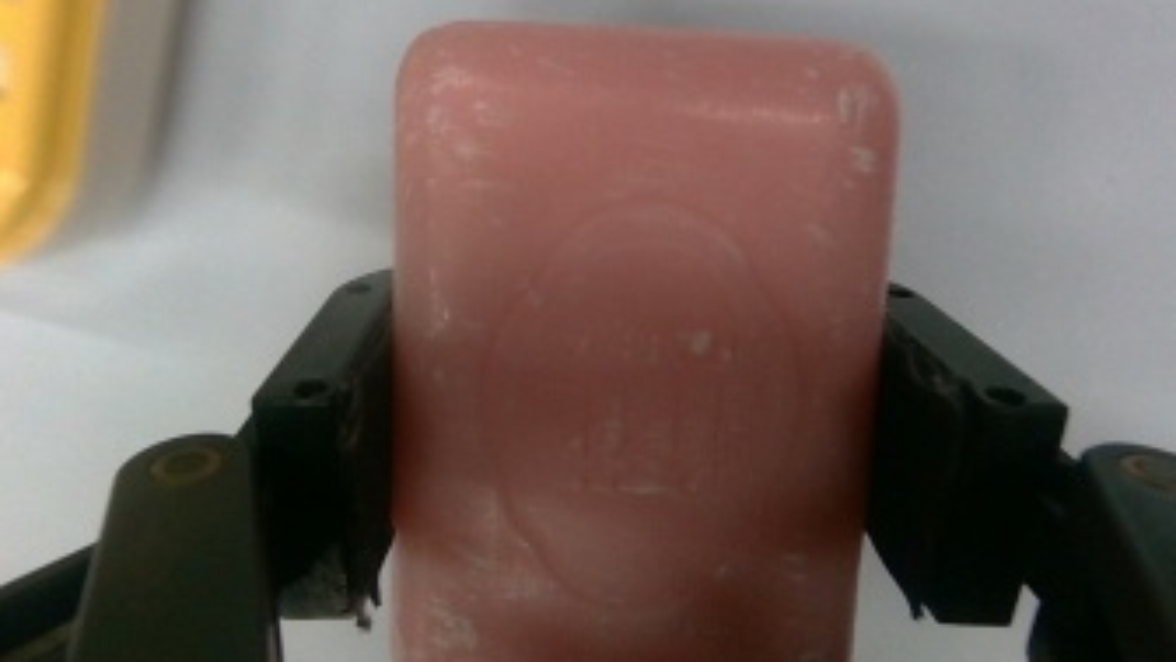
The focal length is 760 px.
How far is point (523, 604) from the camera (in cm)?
7.1
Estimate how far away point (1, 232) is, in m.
0.109
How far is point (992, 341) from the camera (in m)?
0.140
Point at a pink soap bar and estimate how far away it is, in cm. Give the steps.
Position in the image: (649, 169)
Edge pixels: (395, 366), (871, 370)
Size in the image = sqrt((871 - 395)^2 + (370 - 366)^2) = 476 px
Actual size ≈ 4.5 cm
Depth = focal length * actual size / size in the image = 760 * 4.5 / 476 = 7.2 cm
